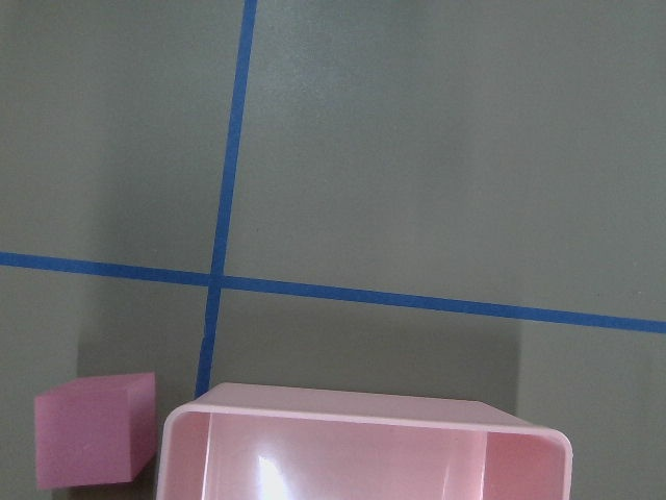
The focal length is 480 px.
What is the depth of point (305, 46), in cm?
40.0
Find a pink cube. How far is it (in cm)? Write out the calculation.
Pixel: (96, 422)
Endpoints: (36, 435), (155, 426)
Size in pixels = √((155 − 36)² + (435 − 426)²) = 119 px
Real size ≈ 8.0 cm
Distance from the camera = focal length × real size / size in pixels = 480 × 8.0 / 119 = 32.3 cm
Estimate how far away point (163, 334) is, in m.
0.379
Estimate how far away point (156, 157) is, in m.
0.385
